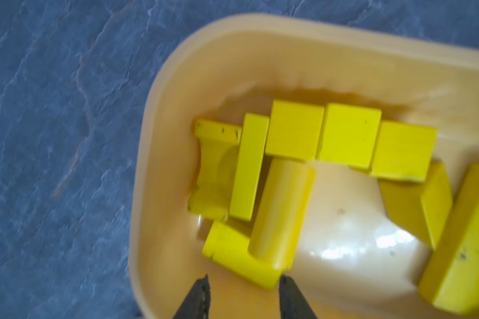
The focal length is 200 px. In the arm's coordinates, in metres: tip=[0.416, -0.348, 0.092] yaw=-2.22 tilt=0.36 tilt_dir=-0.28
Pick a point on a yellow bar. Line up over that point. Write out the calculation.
Yellow bar: pixel (255, 123)
Spot straight below the gripper: (247, 250)
Offset right in the picture ≈ 0.005 m
Offset up in the picture ≈ 0.076 m
Picture right, in the arm's axes = (cos(yaw), sin(yaw)) = (cos(-2.22), sin(-2.22)) = (-0.605, -0.797)
Picture up, in the arm's axes = (-sin(yaw), cos(yaw)) = (0.797, -0.605)
Move = offset right * picture right + offset up * picture up = 0.005 * (-0.605, -0.797) + 0.076 * (0.797, -0.605) = (0.058, -0.050) m
New position = tip + move = (0.416, -0.348) + (0.058, -0.050) = (0.474, -0.398) m
Length of the move = sqrt(0.058^2 + (-0.050)^2) = 0.077 m
Lined up before the move (within 0.02 m)? 0.077 >= 0.02, so no
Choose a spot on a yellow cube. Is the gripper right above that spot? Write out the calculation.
Yellow cube: pixel (295, 122)
Spot straight below the gripper: (247, 250)
Offset right in the picture ≈ 0.028 m
Offset up in the picture ≈ 0.076 m
Picture right, in the arm's axes = (cos(yaw), sin(yaw)) = (cos(-2.22), sin(-2.22)) = (-0.605, -0.797)
Picture up, in the arm's axes = (-sin(yaw), cos(yaw)) = (0.797, -0.605)
Move = offset right * picture right + offset up * picture up = 0.028 * (-0.605, -0.797) + 0.076 * (0.797, -0.605) = (0.044, -0.068) m
New position = tip + move = (0.416, -0.348) + (0.044, -0.068) = (0.460, -0.416) m
Length of the move = sqrt(0.044^2 + (-0.068)^2) = 0.081 m
Lined up (within 0.02 m)? 0.081 >= 0.02, so no
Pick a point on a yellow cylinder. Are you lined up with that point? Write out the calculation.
Yellow cylinder: pixel (273, 242)
Spot straight below the gripper: (247, 250)
Offset right in the picture ≈ 0.017 m
Offset up in the picture ≈ 0.009 m
Picture right, in the arm's axes = (cos(yaw), sin(yaw)) = (cos(-2.22), sin(-2.22)) = (-0.605, -0.797)
Picture up, in the arm's axes = (-sin(yaw), cos(yaw)) = (0.797, -0.605)
Move = offset right * picture right + offset up * picture up = 0.017 * (-0.605, -0.797) + 0.009 * (0.797, -0.605) = (-0.003, -0.019) m
New position = tip + move = (0.416, -0.348) + (-0.003, -0.019) = (0.413, -0.367) m
Length of the move = sqrt((-0.003)^2 + (-0.019)^2) = 0.019 m
Lined up (within 0.02 m)? 0.019 < 0.02, so yes
